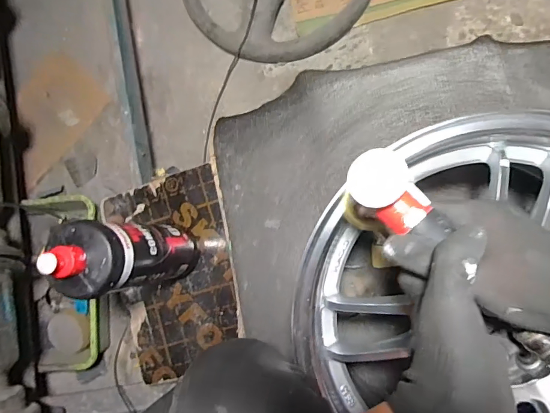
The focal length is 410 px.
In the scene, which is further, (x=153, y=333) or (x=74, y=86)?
(x=74, y=86)

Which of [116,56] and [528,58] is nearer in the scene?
[528,58]

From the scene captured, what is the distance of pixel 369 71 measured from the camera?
0.62 m

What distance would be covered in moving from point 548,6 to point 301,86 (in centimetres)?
53.6

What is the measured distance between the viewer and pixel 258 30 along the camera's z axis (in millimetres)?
811

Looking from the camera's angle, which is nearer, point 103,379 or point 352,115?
point 352,115

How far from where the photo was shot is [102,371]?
854 millimetres

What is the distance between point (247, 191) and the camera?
2.048 ft

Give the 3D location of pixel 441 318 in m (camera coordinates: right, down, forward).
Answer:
(0.093, 0.063, 0.223)

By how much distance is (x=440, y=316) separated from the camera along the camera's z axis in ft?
0.73

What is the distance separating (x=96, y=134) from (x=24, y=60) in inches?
10.12

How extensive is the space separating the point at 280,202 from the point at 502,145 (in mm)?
310

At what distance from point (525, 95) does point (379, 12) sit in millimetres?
373

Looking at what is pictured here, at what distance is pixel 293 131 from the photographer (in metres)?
0.62

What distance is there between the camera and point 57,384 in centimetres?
86.4

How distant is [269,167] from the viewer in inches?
24.27

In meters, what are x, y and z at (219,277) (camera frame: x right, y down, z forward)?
(-0.085, 0.110, 0.645)

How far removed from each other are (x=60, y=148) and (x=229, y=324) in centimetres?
58.5

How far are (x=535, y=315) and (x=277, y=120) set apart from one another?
0.47 metres

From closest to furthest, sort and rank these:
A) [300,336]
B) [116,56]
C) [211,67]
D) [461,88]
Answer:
[300,336]
[461,88]
[116,56]
[211,67]

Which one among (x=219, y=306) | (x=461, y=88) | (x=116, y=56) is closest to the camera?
(x=461, y=88)

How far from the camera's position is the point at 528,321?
24.2 cm

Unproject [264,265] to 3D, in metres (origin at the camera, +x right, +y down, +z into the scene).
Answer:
(-0.014, 0.088, 0.612)
